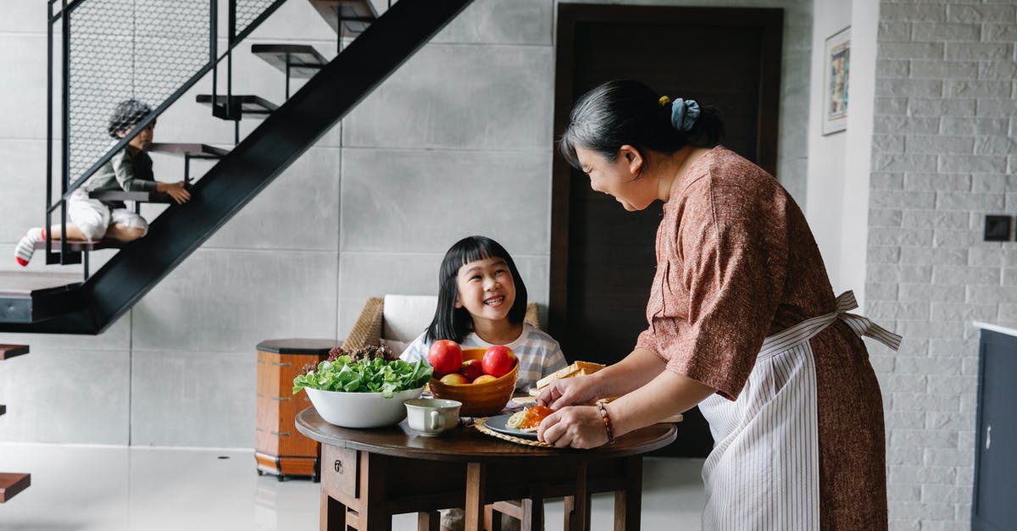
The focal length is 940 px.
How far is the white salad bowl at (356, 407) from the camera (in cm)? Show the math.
Opposite edges: (304, 390), (422, 391)
Real size: about 25.3 cm
Size in the image = sqrt((422 - 304)^2 + (391 - 390)^2) = 118 px
Distance = focal length * real size / size in the image = 940 * 25.3 / 118 = 201.5 cm
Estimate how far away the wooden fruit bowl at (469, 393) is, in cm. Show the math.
Opposite edges: (429, 382), (516, 382)
Real size: about 19.5 cm
Size in the image = 516 - 429 = 87 px
Distance = focal length * real size / size in the image = 940 * 19.5 / 87 = 210.7 cm
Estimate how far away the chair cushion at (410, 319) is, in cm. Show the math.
Opposite edges: (383, 312), (434, 312)
Real size: about 25.7 cm
Size in the image = 434 - 383 = 51 px
Distance = focal length * real size / size in the image = 940 * 25.7 / 51 = 473.7 cm
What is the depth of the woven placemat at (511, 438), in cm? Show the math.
Opposite edges: (474, 419), (550, 447)
Real size: about 16.5 cm
Size in the image = sqrt((550 - 474)^2 + (447 - 419)^2) = 81 px
Distance = focal length * real size / size in the image = 940 * 16.5 / 81 = 191.5 cm
